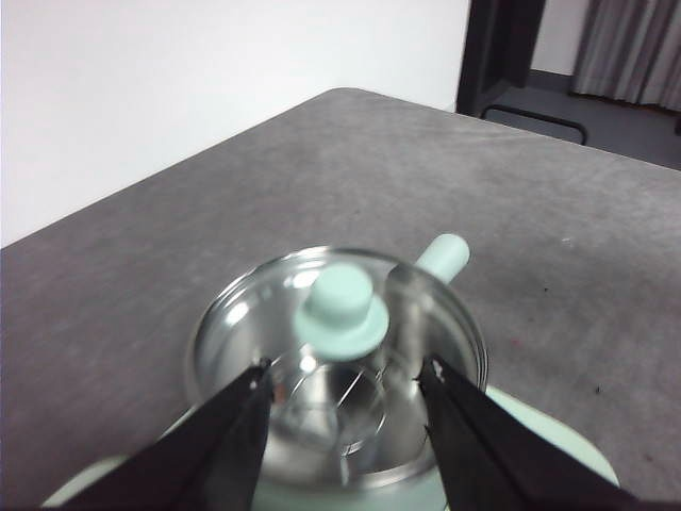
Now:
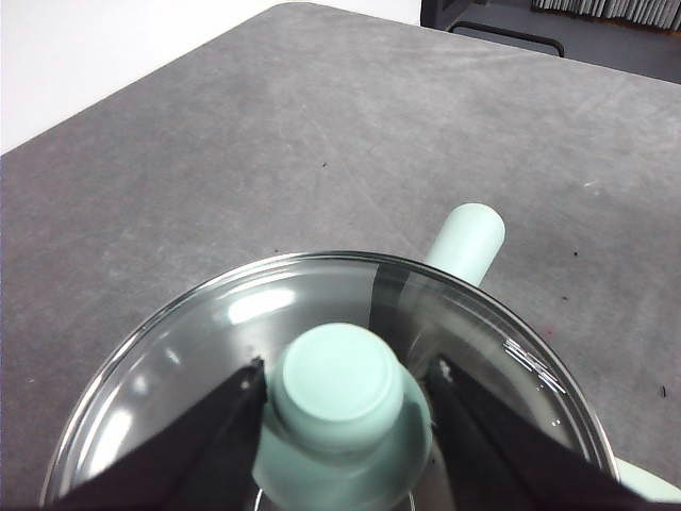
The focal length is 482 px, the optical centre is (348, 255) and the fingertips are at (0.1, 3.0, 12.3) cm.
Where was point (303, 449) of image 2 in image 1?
[322, 319]
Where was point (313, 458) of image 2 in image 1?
[327, 325]
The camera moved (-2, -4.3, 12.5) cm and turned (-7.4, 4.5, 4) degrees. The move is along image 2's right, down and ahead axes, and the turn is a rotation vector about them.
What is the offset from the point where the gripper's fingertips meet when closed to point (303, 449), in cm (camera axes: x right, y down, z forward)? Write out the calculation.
Match in image 1: (322, 319)
Lens distortion: small
Without the rotation = (322, 319) rotated by (7.4, -4.5, -4) degrees = (287, 260)
Disparity in y = 260 - 449 = -189 px
Pixels from centre = 260 - 255 = 5 px
Depth = (focal length * move down - pixels from centre * move ahead) / disparity = (482 * (-4.3) - 5 * 12.5) / (-189) = (-2072.6 - 62.5) / (-189) = -2135.1 / (-189) = 11.3 cm
Right of the camera = (x - centre x) * depth / focal length = (303 - 348) * 11.3 / 482 = -1.1 cm
Down from the camera = (y - centre y) * depth / focal length = (449 - 255) * 11.3 / 482 = 4.5 cm
Offset = (right, down, depth) - fingertips = (-1.1, 4.5, 11.3) - (0.1, 3.0, 12.3) = (-1.2, 1.5, -1.0) cm
Would closing now pinch that exact spot? maybe
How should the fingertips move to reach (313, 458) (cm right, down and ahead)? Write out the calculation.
Match in image 1: (327, 325)
Lens distortion: small
Without the rotation = (327, 325) rotated by (7.4, -4.5, -4) degrees = (292, 265)
Disparity in y = 265 - 458 = -193 px
Pixels from centre = 265 - 255 = 10 px
Depth = (focal length * move down - pixels from centre * move ahead) / disparity = (482 * (-4.3) - 10 * 12.5) / (-193) = (-2072.6 - 125) / (-193) = -2197.6 / (-193) = 11.4 cm
Right of the camera = (x - centre x) * depth / focal length = (313 - 348) * 11.4 / 482 = -0.8 cm
Down from the camera = (y - centre y) * depth / focal length = (458 - 255) * 11.4 / 482 = 4.8 cm
Offset = (right, down, depth) - fingertips = (-0.8, 4.8, 11.4) - (0.1, 3.0, 12.3) = (-0.9, 1.8, -0.9) cm
Would closing now pinch that exact spot? maybe
